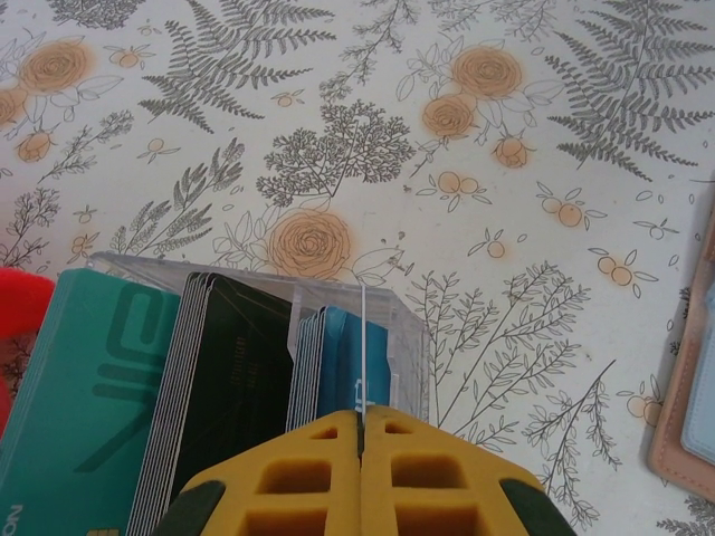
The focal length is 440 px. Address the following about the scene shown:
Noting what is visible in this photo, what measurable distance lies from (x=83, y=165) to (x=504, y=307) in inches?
8.85

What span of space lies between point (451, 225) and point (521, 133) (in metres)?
0.070

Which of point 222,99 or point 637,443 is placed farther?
point 222,99

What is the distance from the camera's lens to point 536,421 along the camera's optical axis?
7.07 inches

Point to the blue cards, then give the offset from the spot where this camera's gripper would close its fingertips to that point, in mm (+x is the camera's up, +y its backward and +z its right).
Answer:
[343,361], offset (4, -53, -5)

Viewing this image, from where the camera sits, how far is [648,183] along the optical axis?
22.3 centimetres

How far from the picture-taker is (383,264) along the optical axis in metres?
0.207

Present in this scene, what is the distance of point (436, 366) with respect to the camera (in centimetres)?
18.9

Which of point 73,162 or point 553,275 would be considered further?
point 73,162

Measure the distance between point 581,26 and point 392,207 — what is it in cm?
17.4

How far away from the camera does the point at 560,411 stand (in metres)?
0.181

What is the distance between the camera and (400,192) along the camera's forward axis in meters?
0.222

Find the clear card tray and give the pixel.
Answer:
(412, 335)

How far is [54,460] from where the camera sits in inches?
4.59

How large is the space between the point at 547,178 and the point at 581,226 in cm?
3.0

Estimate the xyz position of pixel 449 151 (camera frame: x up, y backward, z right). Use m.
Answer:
(0.062, -0.231, 0.051)

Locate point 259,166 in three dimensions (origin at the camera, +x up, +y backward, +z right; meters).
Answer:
(0.053, -0.228, -0.048)

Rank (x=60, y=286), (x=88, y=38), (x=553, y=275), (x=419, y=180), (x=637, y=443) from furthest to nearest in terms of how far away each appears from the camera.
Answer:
1. (x=88, y=38)
2. (x=419, y=180)
3. (x=553, y=275)
4. (x=637, y=443)
5. (x=60, y=286)

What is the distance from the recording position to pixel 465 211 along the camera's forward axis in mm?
217
